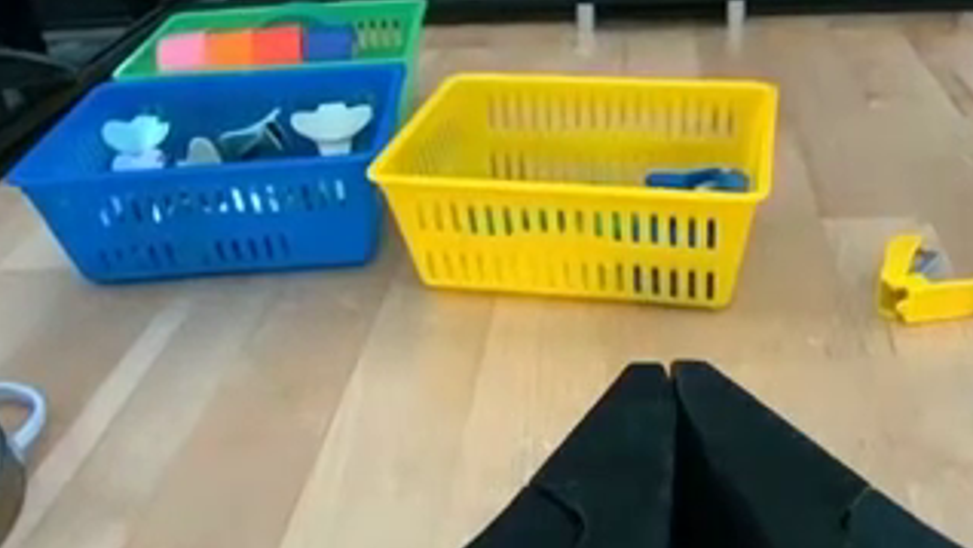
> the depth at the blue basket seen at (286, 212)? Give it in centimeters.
40.8 cm
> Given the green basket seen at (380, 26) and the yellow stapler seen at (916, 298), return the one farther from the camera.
the green basket
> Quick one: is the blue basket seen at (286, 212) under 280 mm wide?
yes
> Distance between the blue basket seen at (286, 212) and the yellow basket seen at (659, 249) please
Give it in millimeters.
156 mm
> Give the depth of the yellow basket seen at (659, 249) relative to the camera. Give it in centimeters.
36.7 cm
